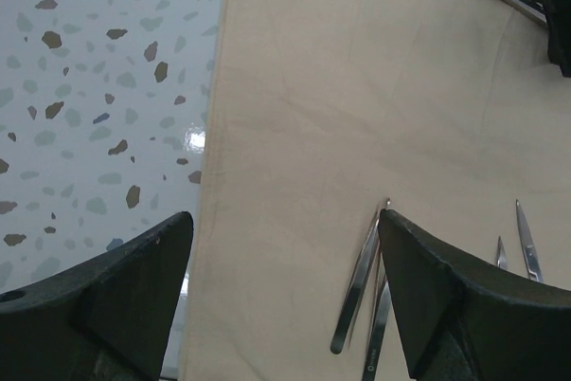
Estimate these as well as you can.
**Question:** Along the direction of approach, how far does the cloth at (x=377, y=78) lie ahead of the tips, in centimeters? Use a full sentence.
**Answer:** Moving straight along its axis, the tool tip reaches the level of the cloth at (x=377, y=78) after 20 cm.

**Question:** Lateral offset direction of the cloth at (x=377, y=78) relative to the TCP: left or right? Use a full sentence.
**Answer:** Horizontally, the cloth at (x=377, y=78) is offset from the gripper to the right.

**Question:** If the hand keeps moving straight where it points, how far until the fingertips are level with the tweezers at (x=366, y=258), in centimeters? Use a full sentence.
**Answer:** In the pointing direction, the distance still to close between the jaws and the tweezers at (x=366, y=258) is 7 cm.

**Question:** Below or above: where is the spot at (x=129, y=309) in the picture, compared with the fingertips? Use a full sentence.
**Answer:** In the picture, the spot at (x=129, y=309) is below the fingertips.

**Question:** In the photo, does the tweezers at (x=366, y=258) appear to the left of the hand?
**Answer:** No

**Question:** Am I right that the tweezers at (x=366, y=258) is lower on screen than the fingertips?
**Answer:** Yes.

